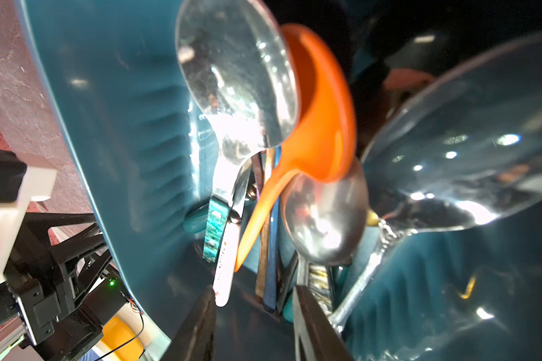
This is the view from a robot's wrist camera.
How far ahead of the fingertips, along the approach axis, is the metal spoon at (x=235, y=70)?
1.0 cm
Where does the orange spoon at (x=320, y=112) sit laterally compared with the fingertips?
Right 1.9 cm
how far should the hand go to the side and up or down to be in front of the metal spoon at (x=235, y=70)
Left 0.6 cm, up 8.2 cm
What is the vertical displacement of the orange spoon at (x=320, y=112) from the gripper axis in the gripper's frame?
Up 7.2 cm
